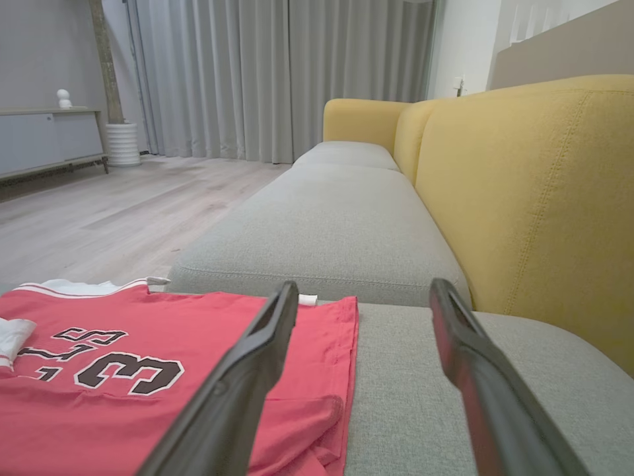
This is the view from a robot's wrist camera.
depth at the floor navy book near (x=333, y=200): No floor navy book in view
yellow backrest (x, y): (x=563, y=199)
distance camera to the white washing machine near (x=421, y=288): Not in the image
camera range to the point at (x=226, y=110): 3.61 m
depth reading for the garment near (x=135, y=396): 0.25 m
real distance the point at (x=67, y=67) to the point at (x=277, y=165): 1.80 m
